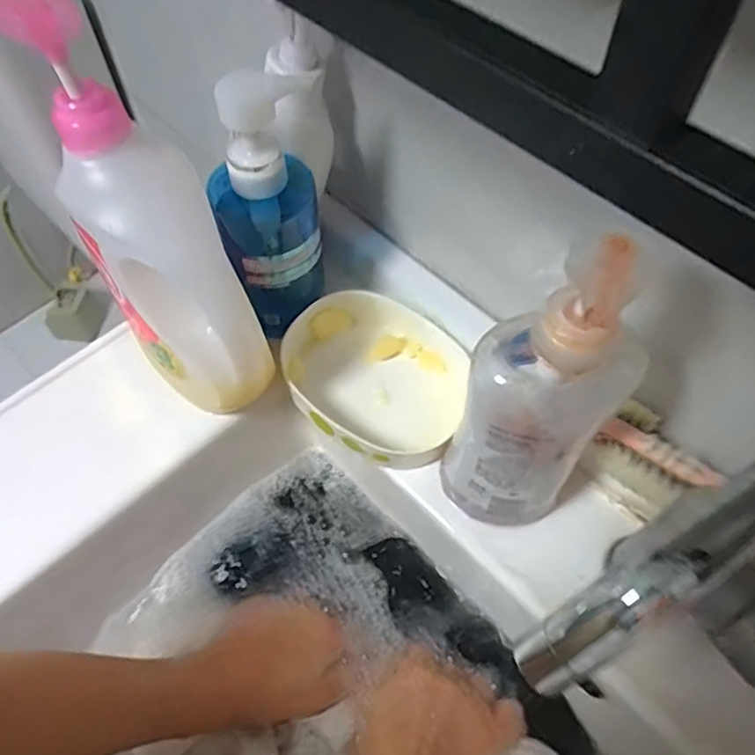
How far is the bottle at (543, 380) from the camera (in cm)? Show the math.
Edges: (636, 245), (452, 502)
Real span ≈ 16.5 cm
Span in the image = √((636 − 452)² + (502 − 245)²) = 316 px
Focal length ≈ 630 px
Depth = focal length × real span ÷ span in the image = 630 × 16.5 ÷ 316 = 32.9 cm
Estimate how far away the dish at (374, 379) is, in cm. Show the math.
Edges: (287, 328), (460, 423)
Real span ≈ 14.2 cm
Span in the image = √((460 − 287)² + (423 − 328)²) = 197 px
Depth = focal length × real span ÷ span in the image = 630 × 14.2 ÷ 197 = 45.4 cm
